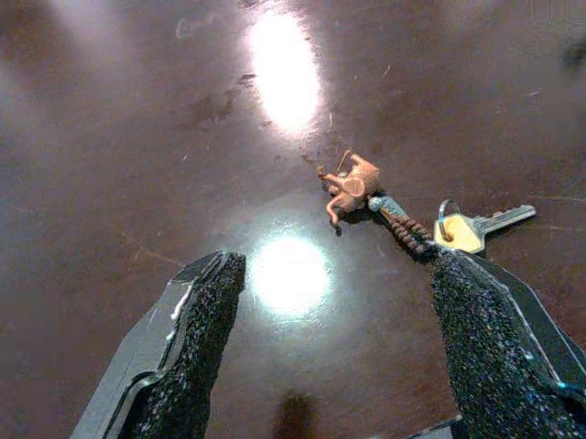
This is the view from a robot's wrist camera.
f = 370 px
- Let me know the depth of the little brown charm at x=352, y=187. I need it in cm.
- Roughly 18.0 cm.
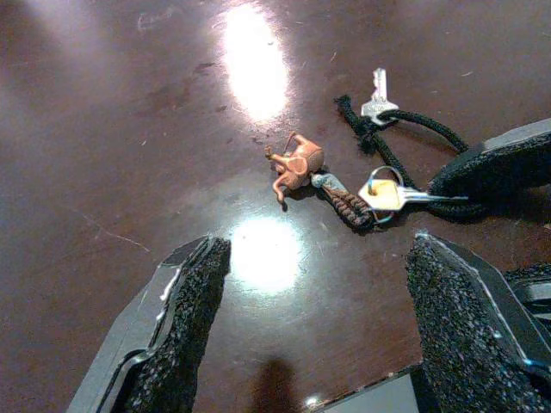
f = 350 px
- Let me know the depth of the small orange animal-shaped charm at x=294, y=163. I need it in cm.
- Roughly 18.2 cm.
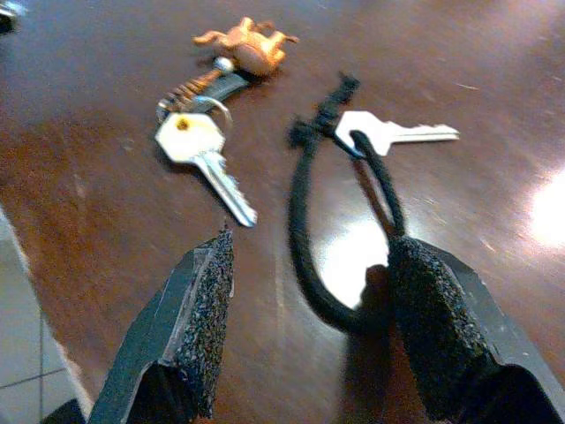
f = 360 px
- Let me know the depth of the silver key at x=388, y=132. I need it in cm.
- Roughly 15.1 cm.
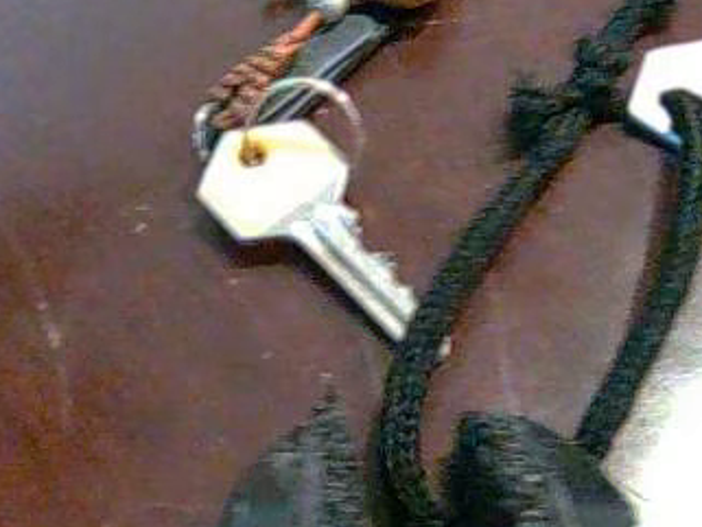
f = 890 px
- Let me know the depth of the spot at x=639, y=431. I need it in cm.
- Roughly 11.3 cm.
